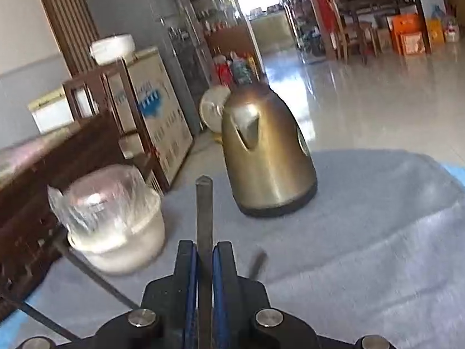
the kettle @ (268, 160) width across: 137 millimetres
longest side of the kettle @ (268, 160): 220 millimetres
